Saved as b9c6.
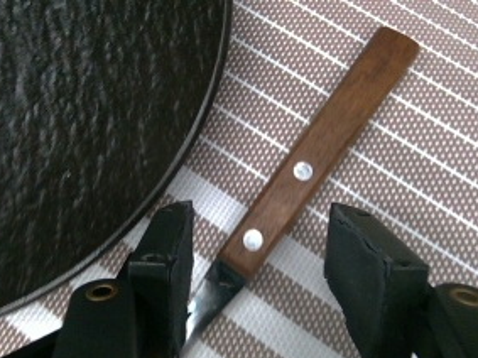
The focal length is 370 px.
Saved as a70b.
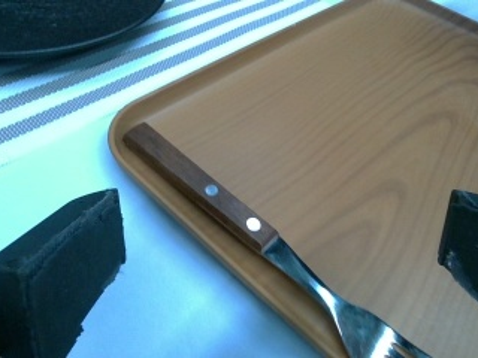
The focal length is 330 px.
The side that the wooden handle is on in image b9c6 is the right.
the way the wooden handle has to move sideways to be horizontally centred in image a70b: right.
